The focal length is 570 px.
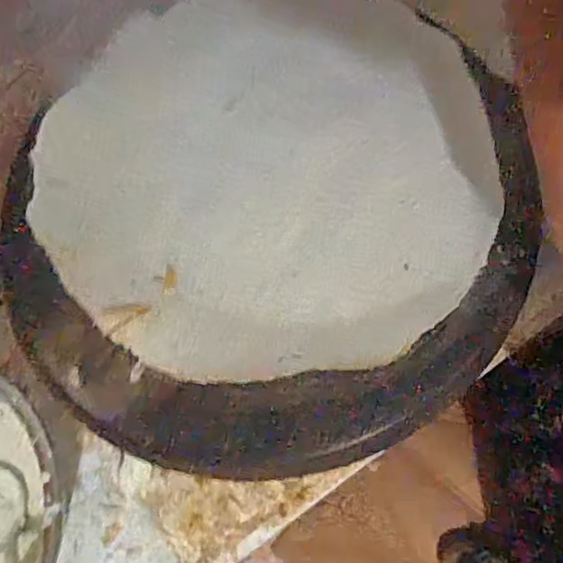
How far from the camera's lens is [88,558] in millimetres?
761

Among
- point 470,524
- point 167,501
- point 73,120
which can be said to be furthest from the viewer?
point 470,524

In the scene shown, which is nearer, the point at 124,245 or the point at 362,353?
the point at 362,353

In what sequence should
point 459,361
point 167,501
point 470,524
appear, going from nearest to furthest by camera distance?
point 459,361 → point 167,501 → point 470,524

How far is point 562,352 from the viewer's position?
44.3 cm

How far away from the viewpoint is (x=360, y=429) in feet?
1.61

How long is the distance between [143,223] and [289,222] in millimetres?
142

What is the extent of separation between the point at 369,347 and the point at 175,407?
0.564 ft

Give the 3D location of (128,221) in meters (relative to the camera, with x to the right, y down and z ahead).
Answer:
(-0.145, -0.058, 0.573)

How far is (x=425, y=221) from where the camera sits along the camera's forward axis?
530 mm

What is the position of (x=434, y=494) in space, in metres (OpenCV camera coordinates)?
(0.307, 0.425, 1.134)

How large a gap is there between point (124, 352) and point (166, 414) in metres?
0.06

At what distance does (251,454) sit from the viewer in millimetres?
502

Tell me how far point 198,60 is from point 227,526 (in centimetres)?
55.3

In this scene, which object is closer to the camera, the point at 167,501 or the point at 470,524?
the point at 167,501

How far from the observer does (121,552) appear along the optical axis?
0.75 meters

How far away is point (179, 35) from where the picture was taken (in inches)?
23.28

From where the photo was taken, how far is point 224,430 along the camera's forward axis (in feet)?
1.65

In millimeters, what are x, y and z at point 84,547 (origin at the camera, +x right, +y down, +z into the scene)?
(-239, 329, 767)

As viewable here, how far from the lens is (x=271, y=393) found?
1.613ft

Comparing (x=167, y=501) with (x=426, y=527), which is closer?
(x=167, y=501)

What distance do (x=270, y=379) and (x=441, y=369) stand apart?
0.15m

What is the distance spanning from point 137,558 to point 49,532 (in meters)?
0.14
